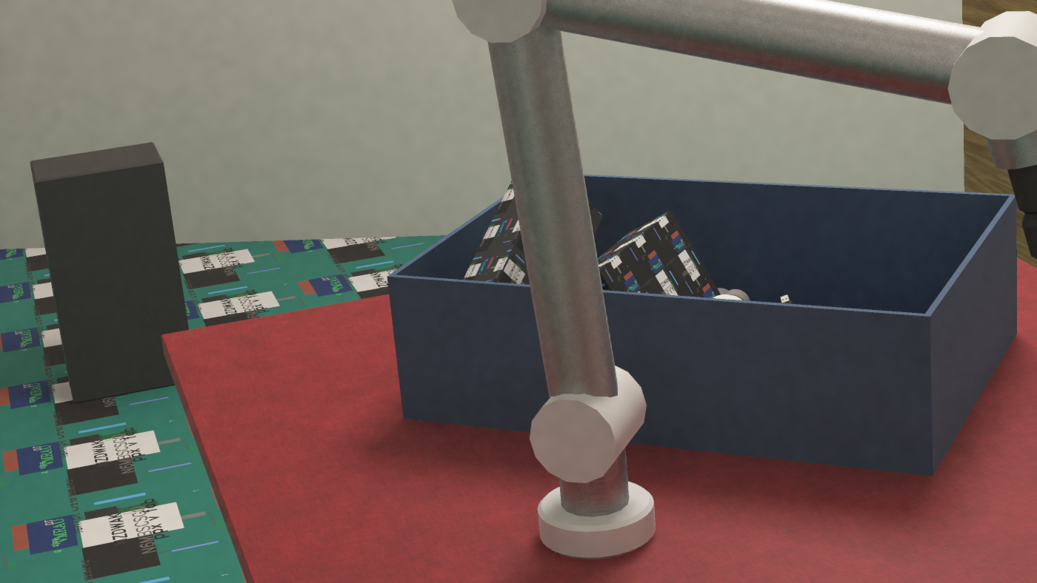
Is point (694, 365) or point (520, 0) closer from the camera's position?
point (520, 0)

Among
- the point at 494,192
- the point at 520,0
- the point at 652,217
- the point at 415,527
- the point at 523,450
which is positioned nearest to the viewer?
the point at 520,0

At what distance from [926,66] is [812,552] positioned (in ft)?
1.607

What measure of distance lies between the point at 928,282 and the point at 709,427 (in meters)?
0.416

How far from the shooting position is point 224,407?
2.283m

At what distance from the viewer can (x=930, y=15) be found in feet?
15.808

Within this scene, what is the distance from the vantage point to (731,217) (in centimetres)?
238.4

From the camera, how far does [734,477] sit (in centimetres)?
198.6

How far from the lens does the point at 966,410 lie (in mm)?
2067

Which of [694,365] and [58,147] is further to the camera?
[58,147]

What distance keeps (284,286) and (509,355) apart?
9.467ft

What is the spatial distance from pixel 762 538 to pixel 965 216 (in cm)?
58.8

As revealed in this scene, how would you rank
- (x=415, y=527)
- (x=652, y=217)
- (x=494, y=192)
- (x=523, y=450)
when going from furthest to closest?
(x=494, y=192), (x=652, y=217), (x=523, y=450), (x=415, y=527)

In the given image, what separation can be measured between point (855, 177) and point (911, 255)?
107.39 inches

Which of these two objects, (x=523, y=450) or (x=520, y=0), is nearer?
(x=520, y=0)

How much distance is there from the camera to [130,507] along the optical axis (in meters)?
3.773

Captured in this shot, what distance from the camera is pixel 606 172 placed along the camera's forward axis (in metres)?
5.093

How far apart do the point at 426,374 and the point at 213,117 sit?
318.0 cm

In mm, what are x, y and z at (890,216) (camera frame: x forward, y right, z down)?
(2296, 436, -88)

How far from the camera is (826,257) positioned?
2349 millimetres

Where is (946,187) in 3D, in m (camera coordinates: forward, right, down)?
(4.960, 1.082, -0.263)

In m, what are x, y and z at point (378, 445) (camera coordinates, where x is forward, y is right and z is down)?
(2.141, -0.152, 0.168)

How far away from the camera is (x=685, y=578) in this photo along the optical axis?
70.58 inches
